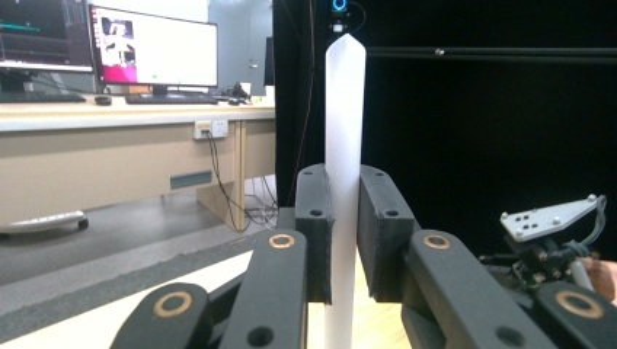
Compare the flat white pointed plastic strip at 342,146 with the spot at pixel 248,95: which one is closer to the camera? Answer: The flat white pointed plastic strip at 342,146
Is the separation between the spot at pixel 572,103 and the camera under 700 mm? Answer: Nope
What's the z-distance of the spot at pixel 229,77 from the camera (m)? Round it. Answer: About 4.38 m
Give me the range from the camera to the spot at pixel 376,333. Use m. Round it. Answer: About 0.45 m
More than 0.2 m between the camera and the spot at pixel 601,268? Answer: Yep
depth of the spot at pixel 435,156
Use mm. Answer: About 1240 mm
